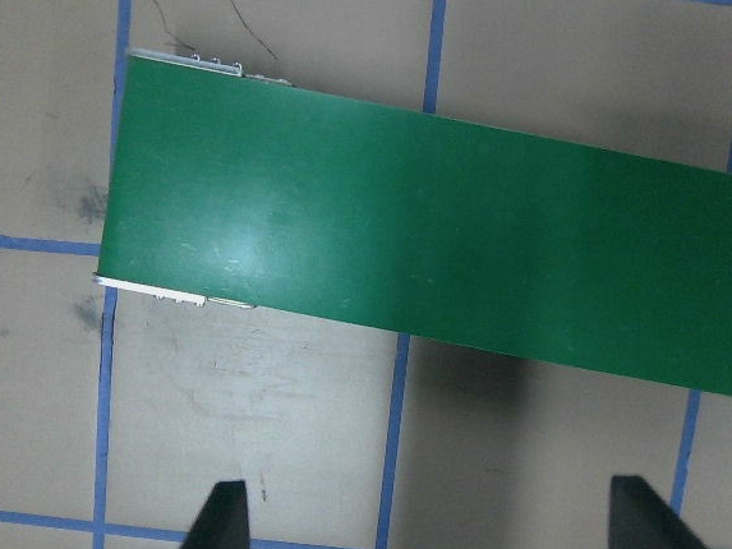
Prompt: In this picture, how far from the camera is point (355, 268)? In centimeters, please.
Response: Around 40.8 cm.

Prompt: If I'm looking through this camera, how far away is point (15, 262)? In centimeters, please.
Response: Approximately 48.5 cm.

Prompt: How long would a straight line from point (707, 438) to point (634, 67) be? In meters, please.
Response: Looks like 0.306 m.

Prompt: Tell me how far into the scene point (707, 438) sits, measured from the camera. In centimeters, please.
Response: I'd estimate 48.0 cm.

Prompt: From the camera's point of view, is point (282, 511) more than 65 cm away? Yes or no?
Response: No.

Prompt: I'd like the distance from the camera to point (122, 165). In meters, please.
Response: 0.406 m, roughly.

